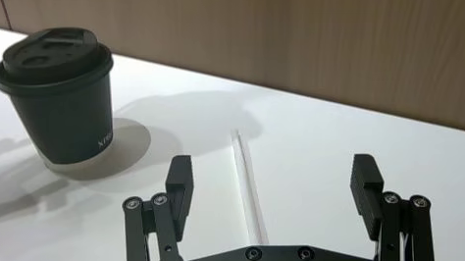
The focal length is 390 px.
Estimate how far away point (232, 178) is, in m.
0.335
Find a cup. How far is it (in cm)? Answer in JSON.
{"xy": [53, 74], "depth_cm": 28.3}
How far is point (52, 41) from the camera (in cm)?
32.4
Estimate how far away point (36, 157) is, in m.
0.353
